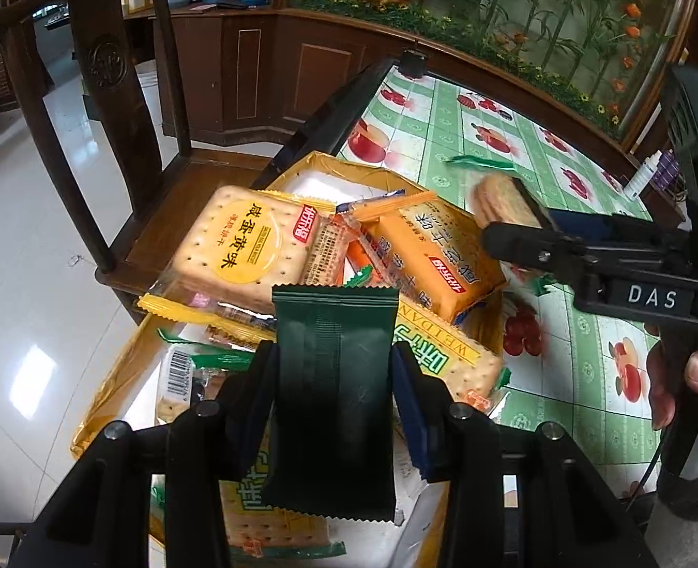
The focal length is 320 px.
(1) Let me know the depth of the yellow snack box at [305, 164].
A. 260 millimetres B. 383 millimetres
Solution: A
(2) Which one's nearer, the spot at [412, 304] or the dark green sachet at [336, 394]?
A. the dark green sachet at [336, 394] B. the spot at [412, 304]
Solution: A
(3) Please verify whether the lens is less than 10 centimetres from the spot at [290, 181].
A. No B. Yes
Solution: A
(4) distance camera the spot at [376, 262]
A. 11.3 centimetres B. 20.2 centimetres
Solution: B
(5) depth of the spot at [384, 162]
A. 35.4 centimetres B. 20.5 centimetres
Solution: A
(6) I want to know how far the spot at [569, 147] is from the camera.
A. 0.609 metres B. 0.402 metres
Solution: A
